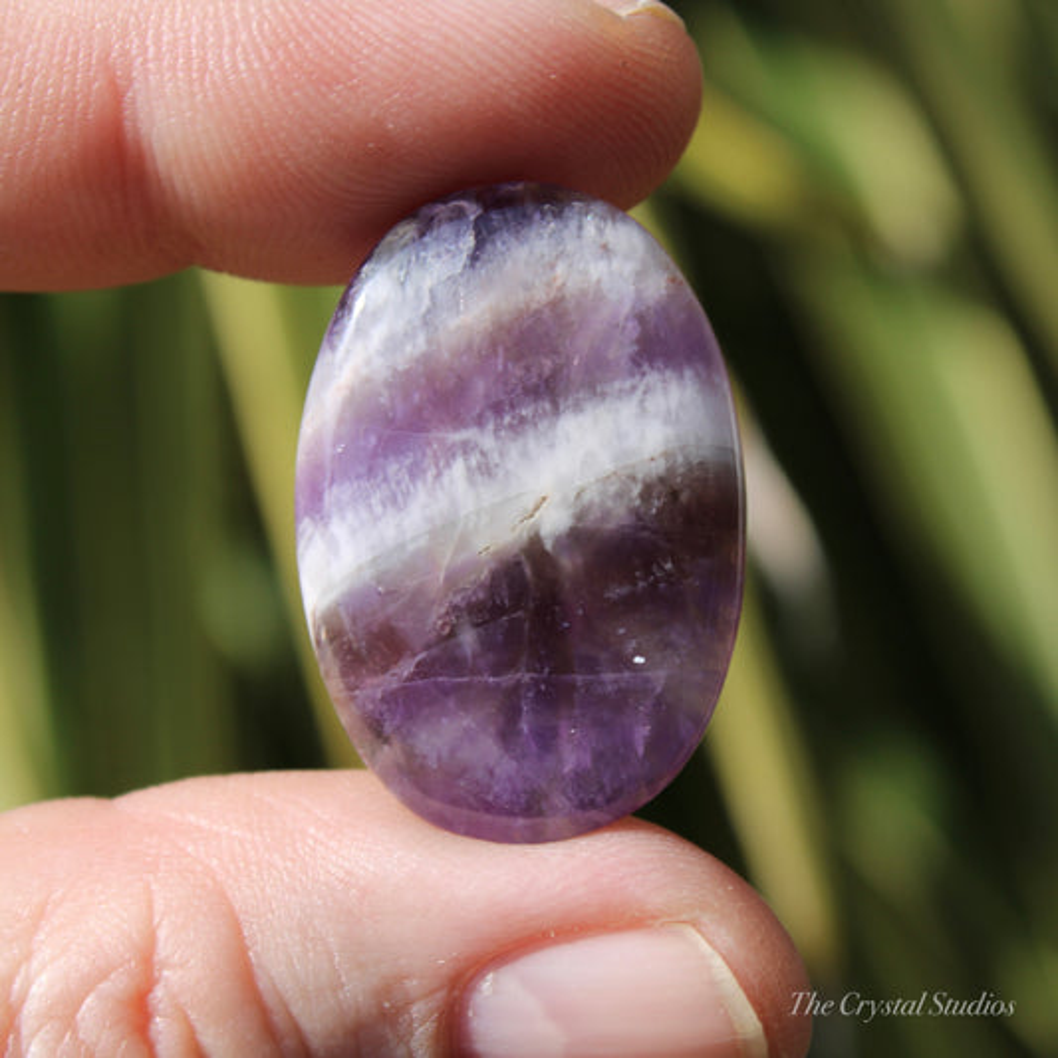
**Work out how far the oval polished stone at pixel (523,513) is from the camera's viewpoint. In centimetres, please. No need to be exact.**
8 cm

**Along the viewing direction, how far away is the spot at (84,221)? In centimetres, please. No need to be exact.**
10 cm

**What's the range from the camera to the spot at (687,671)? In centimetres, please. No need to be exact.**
9 cm

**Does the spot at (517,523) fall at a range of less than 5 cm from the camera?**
No

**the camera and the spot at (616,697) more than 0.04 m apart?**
Yes

